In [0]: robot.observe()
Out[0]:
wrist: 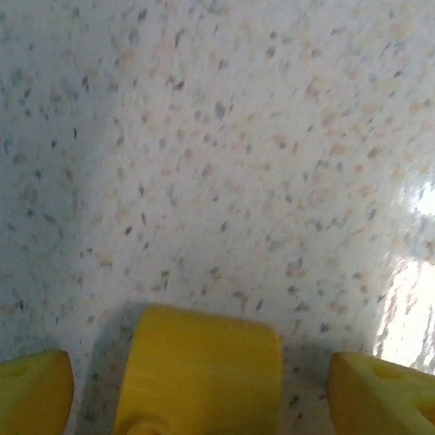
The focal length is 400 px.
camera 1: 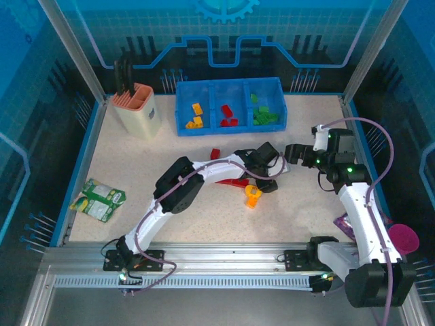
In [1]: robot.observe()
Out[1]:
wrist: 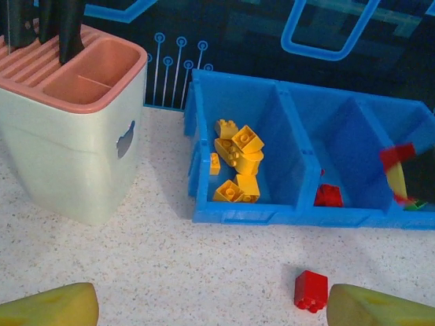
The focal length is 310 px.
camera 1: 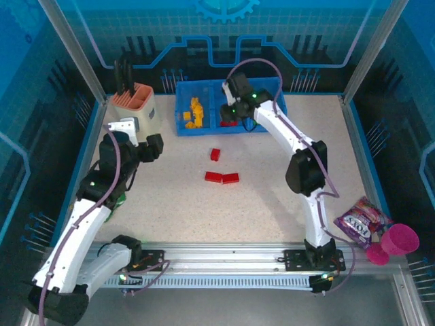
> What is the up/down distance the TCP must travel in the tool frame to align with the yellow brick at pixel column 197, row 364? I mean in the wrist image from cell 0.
Target offset 1.0cm up.
